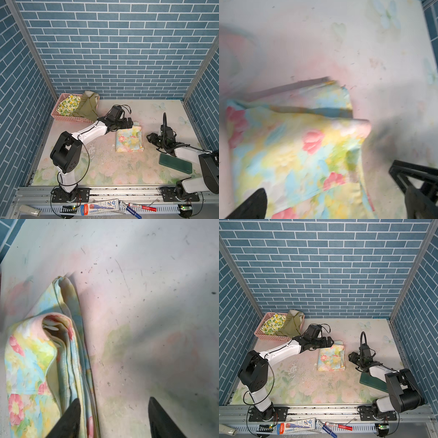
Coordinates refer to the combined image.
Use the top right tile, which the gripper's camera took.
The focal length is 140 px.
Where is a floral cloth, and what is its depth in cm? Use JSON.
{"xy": [296, 148], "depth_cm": 16.9}
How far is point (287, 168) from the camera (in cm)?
17.0
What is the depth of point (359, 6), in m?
0.322
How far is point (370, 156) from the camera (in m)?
0.281
